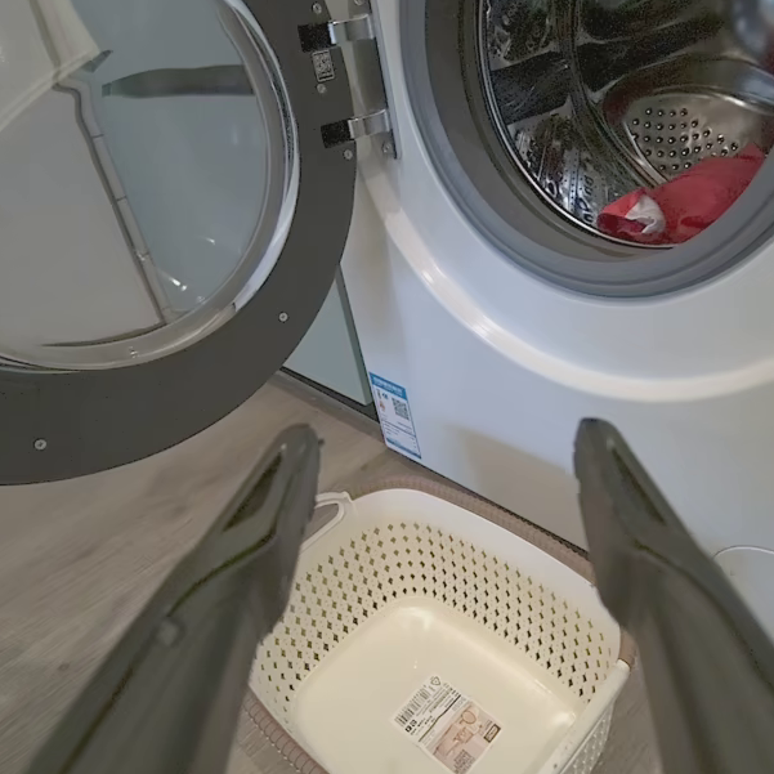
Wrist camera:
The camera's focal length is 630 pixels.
> How far from the camera would you say the washing machine at pixel (32, 108) is in m?
0.405
> What length does the sticker at pixel (444, 720) have in m?
0.074
> What distance is the sticker at pixel (444, 720) from the camera at in m?
0.526
